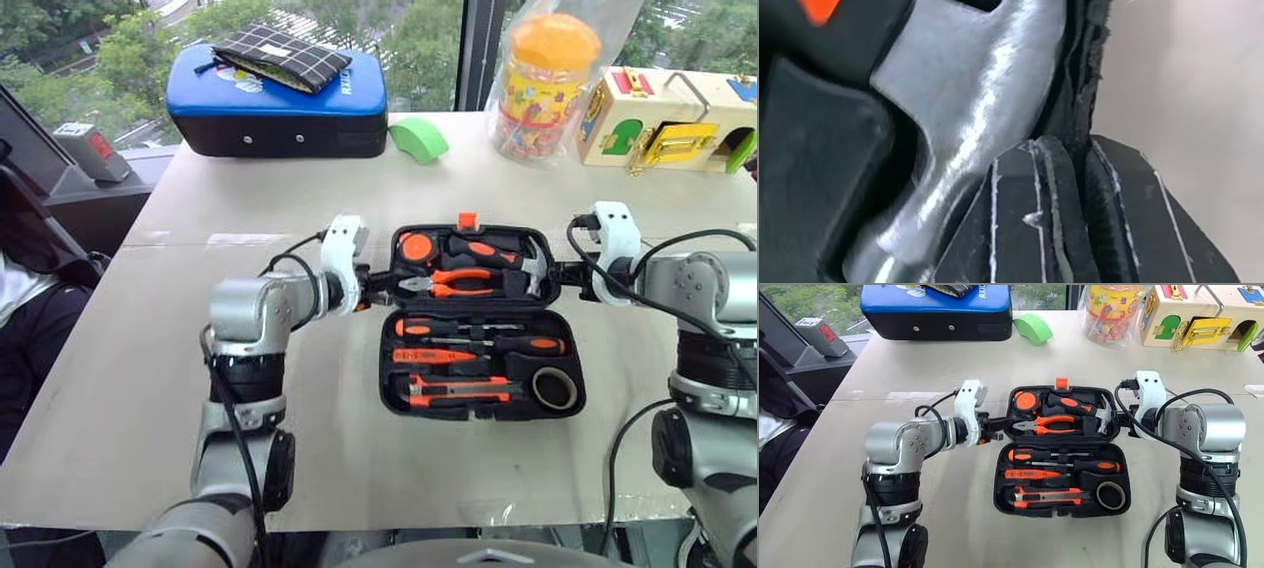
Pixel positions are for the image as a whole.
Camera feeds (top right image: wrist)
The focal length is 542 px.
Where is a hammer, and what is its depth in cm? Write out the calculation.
Pixel: (972, 88)
Opposite edges: (898, 36), (1041, 107)
Span in pixels = sqrt((1041 - 898)^2 + (107 - 36)^2) = 160 px
Actual span ≈ 3.3 cm
Distance = focal length * actual span / span in pixels = 542 * 3.3 / 160 = 11.2 cm
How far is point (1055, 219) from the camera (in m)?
0.070
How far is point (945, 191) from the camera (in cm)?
10.2
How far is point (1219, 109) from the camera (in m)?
0.122
